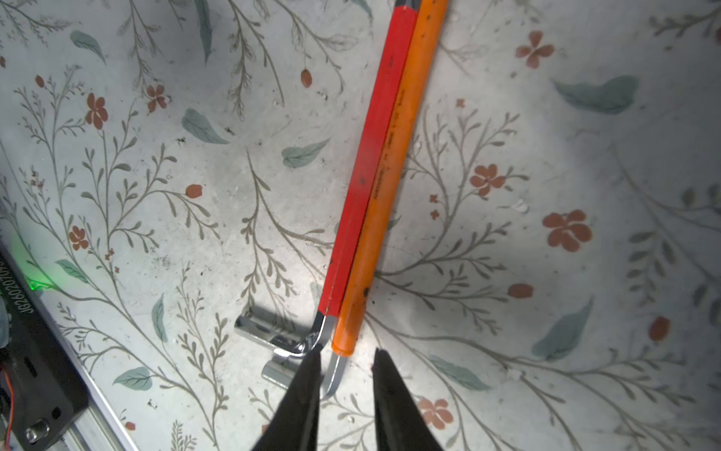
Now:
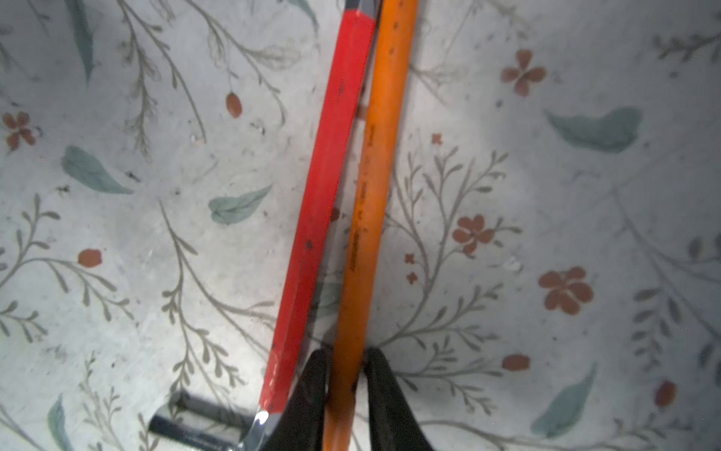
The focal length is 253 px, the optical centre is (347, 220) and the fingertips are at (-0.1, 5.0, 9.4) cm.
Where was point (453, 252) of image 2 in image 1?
[470, 194]
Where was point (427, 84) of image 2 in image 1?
[455, 60]
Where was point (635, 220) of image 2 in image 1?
[631, 171]
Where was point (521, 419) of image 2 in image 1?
[524, 341]
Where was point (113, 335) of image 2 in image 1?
[204, 250]
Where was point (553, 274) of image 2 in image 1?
[556, 216]
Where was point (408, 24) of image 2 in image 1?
[439, 15]
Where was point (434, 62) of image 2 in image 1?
[461, 43]
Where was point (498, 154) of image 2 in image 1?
[511, 115]
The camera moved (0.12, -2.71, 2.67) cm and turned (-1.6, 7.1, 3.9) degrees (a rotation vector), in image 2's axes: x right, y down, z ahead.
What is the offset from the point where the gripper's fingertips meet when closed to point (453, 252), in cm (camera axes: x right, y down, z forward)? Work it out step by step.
Match in image 1: (470, 194)
Lens distortion: small
Without the rotation = (470, 194) rotated by (1.6, -7.1, -3.9) degrees = (431, 181)
Shift in y = 181 - 252 = -71 px
Pixels from centre = 181 - 220 = -39 px
Depth = (focal length * move down - pixels from centre * move ahead) / shift = (253 * (-2.71) - (-39) * 2.67) / (-71) = (-685.63 - (-104.13)) / (-71) = -581.5 / (-71) = 8.2 cm
Right of the camera = (x - centre x) * depth / focal length = (453 - 347) * 8.2 / 253 = 3.4 cm
Down from the camera = (y - centre y) * depth / focal length = (252 - 220) * 8.2 / 253 = 1.0 cm
From the fingertips = (right, down, depth) - fingertips = (3.4, 1.0, 8.2) - (-0.1, 5.0, 9.4) = (3.5, -4.0, -1.2) cm
If I closed now, would that point be between the fingertips? no
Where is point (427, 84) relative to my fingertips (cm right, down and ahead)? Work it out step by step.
Match in image 1: (455, 60)
Lens distortion: small, but non-square pixels can throw off triangulation
Depth ≈ 8.3 cm
Right of the camera ≈ 2.6 cm
Down from the camera ≈ -4.2 cm
From the fingertips = (right, down, depth) - fingertips = (2.6, -4.2, 8.3) - (-0.1, 5.0, 9.4) = (2.7, -9.2, -1.1) cm
If I closed now, would that point be between the fingertips? no
